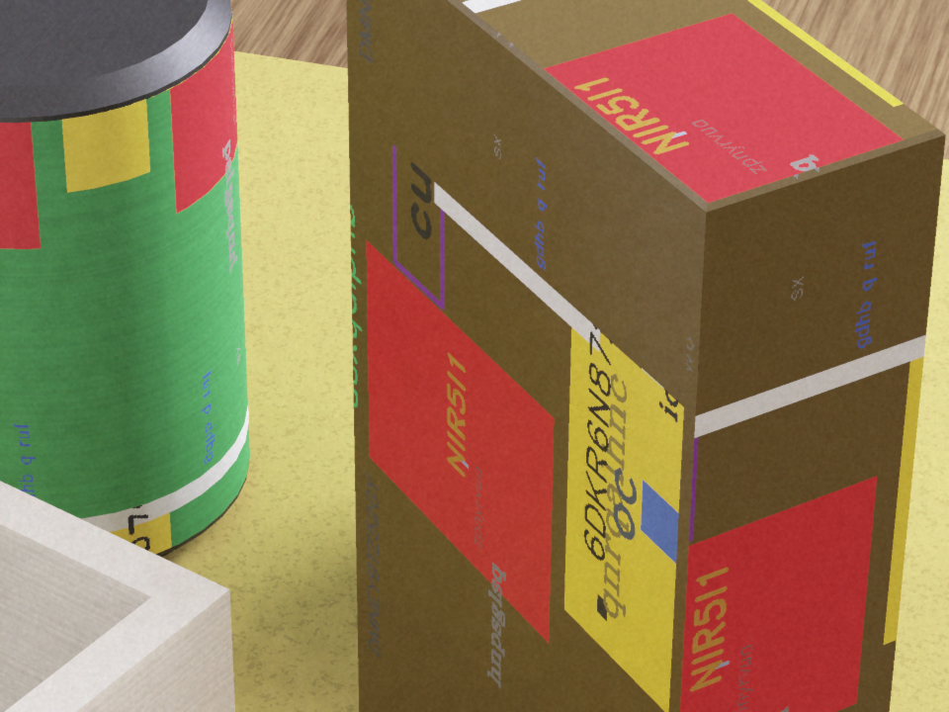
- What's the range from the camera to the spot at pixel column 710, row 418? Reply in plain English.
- The camera's distance to the spot at pixel column 710, row 418 comes out to 47.1 cm.
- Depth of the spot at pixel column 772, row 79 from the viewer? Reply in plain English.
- The spot at pixel column 772, row 79 is at a depth of 47.8 cm.
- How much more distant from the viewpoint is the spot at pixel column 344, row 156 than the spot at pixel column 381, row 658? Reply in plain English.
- The depth gap between the spot at pixel column 381, row 658 and the farther spot at pixel column 344, row 156 is 19.3 cm.
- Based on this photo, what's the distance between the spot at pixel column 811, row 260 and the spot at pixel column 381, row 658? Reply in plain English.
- The real-world distance between the spot at pixel column 811, row 260 and the spot at pixel column 381, row 658 is approximately 15.7 cm.
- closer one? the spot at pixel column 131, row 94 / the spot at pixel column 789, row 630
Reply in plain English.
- Between the spot at pixel column 131, row 94 and the spot at pixel column 789, row 630, the lens is nearest to the spot at pixel column 789, row 630.
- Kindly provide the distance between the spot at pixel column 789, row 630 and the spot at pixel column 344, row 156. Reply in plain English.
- The distance of the spot at pixel column 789, row 630 from the spot at pixel column 344, row 156 is about 30.6 cm.
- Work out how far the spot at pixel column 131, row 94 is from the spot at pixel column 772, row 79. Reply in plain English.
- A straight line from the spot at pixel column 131, row 94 to the spot at pixel column 772, row 79 would be 15.8 cm long.
